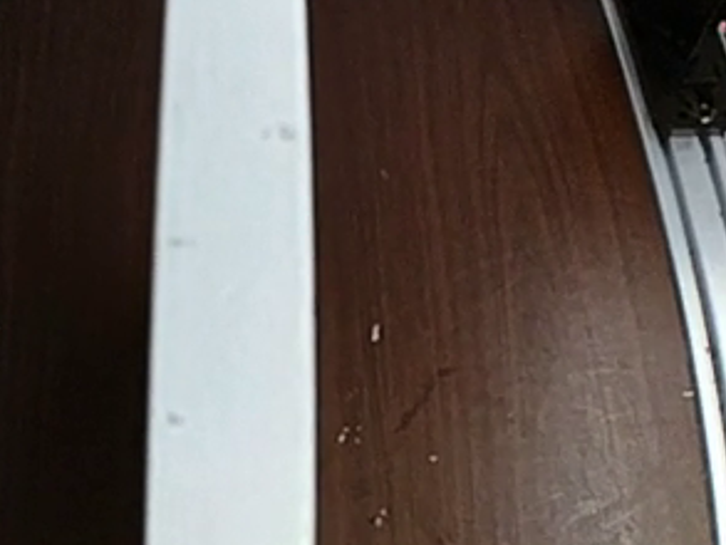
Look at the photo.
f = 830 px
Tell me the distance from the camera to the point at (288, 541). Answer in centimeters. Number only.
7.2
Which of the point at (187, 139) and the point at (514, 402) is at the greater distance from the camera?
point at (514, 402)
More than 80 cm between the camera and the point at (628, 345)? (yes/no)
no
